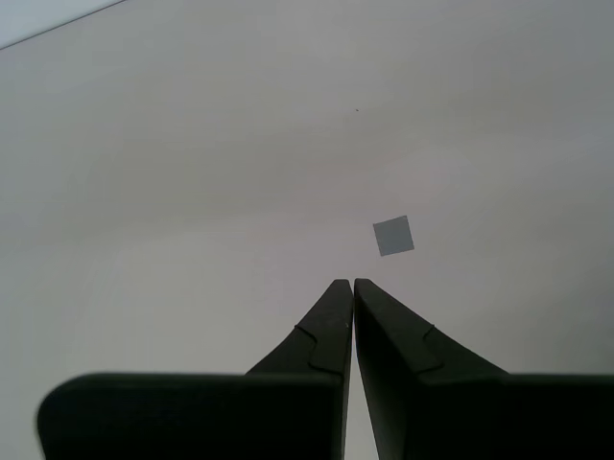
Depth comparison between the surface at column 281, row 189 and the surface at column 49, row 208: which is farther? surface at column 49, row 208
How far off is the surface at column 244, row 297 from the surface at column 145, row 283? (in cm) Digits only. 8.4
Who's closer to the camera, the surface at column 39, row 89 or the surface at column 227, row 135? surface at column 227, row 135
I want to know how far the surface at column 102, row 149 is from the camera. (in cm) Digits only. 31.6
